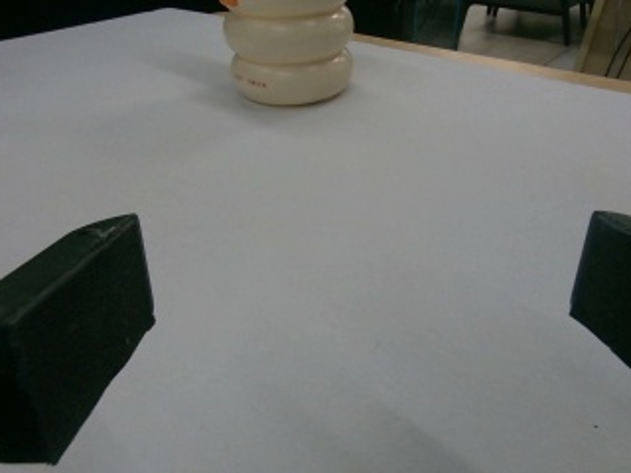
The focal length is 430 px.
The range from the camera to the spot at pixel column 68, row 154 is 11.6 inches.
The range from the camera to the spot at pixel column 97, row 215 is 9.3 inches.
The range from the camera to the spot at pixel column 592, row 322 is 3.2 inches.
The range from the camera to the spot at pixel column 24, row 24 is 25.6 inches.
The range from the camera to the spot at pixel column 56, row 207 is 9.6 inches.
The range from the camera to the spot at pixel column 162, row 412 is 5.6 inches.
